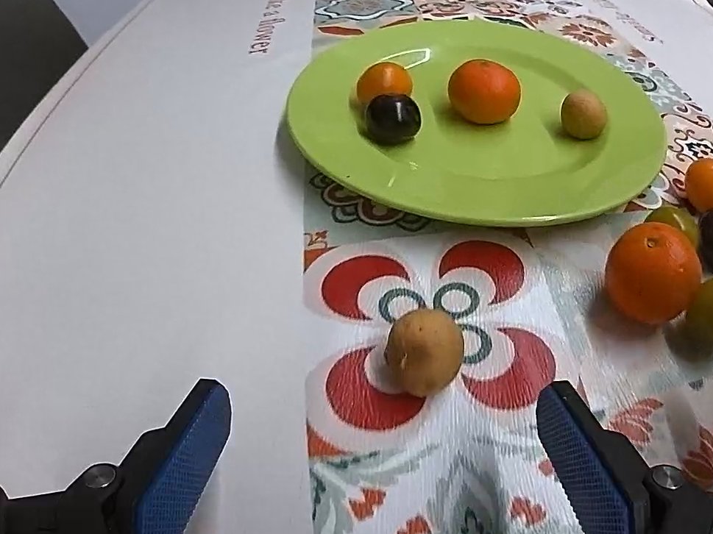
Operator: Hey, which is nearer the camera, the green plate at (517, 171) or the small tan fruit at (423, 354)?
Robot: Closer: the small tan fruit
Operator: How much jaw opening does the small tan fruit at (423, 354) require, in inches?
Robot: Best guess: 1.0 inches.
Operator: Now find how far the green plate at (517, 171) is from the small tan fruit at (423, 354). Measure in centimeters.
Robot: Estimated: 12.0 centimeters.
